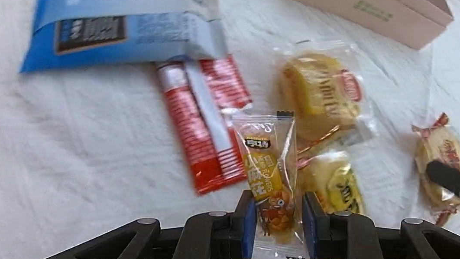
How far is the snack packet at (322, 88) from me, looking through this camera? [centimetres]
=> Approx. 23.0 centimetres
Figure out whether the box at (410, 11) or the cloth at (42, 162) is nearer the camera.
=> The cloth
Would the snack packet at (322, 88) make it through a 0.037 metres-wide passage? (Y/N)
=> N
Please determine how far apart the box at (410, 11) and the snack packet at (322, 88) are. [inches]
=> Approx. 6.7 inches
